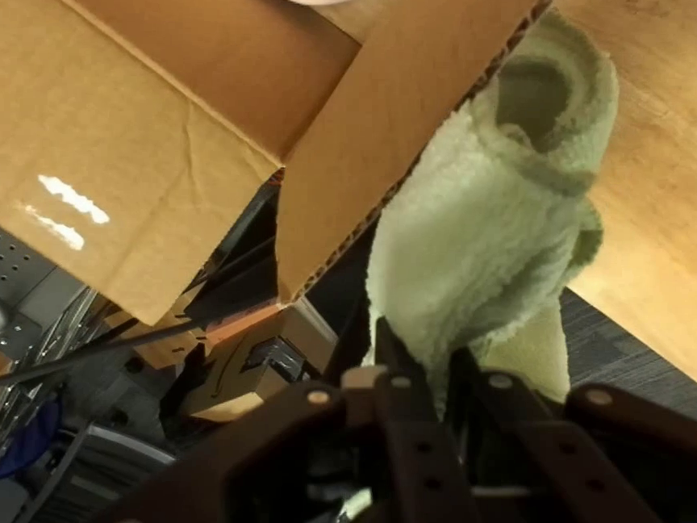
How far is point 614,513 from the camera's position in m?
0.082

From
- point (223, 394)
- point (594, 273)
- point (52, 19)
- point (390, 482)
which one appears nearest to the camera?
point (390, 482)

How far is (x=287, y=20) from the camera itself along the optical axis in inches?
15.12

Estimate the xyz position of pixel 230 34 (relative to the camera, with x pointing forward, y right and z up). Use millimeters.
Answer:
(335, -67, 129)

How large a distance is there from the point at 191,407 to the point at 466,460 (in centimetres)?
104.9

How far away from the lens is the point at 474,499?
8.6 cm

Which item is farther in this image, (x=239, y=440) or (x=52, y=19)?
(x=52, y=19)

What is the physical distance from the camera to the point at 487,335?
139 millimetres

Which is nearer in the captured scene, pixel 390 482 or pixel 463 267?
pixel 390 482

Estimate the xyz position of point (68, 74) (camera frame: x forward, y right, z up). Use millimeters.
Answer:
(276, -133, 89)

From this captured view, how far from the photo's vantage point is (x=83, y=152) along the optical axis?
0.911 feet

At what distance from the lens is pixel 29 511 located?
180.4 cm

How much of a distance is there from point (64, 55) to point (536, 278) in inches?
9.80

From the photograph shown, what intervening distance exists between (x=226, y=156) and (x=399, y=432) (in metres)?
0.222

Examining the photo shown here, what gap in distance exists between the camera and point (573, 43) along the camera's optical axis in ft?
0.501

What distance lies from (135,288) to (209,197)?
2.29 inches

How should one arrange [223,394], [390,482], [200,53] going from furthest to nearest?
[223,394] → [200,53] → [390,482]

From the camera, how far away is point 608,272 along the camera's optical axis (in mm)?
485

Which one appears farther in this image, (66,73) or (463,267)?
(66,73)

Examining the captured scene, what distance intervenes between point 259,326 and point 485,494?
3.560 feet

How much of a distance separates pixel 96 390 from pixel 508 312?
2879 mm

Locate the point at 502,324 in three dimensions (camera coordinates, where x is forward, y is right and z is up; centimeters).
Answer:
(13.8, 3.5, -1.4)

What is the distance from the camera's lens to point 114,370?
8.276ft
